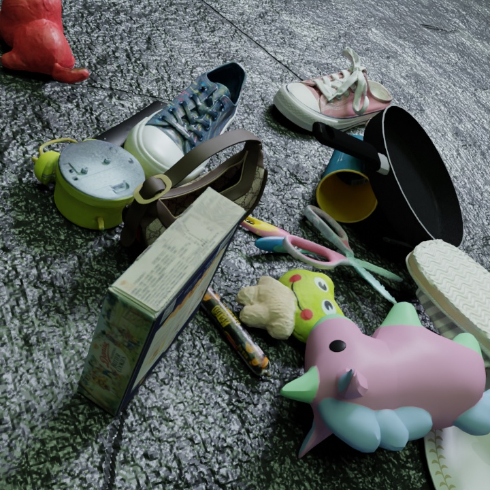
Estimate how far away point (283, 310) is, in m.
0.623
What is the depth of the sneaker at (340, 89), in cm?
94.4
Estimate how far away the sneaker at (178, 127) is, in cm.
73.6
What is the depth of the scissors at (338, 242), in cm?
73.6
